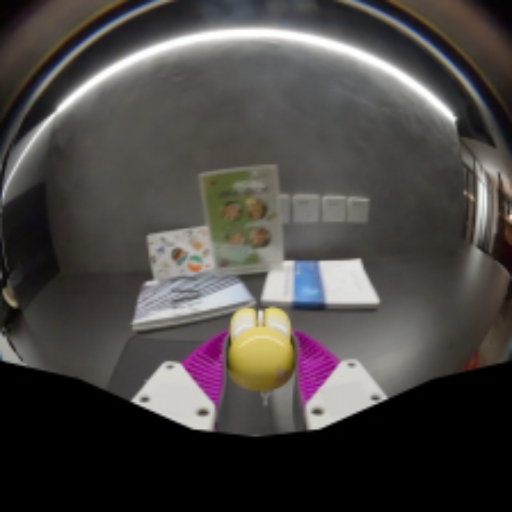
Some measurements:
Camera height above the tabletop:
12 inches
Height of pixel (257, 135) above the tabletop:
17 inches
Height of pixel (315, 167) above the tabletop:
13 inches
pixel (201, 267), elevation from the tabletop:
1 inch
